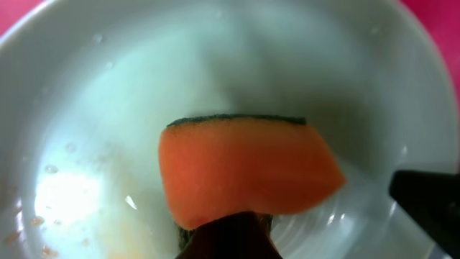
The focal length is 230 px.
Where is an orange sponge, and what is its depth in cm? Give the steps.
Pixel: (245, 162)
Edge pixels: (162, 178), (330, 152)
Span in pixels = sqrt((330 - 162)^2 + (178 - 152)^2) = 170 px
True span: about 7.5 cm
Depth = focal length * true span / span in pixels = 230 * 7.5 / 170 = 10.1 cm
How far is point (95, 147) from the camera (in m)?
0.093
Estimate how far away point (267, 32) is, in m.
0.091
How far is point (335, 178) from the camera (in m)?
0.109
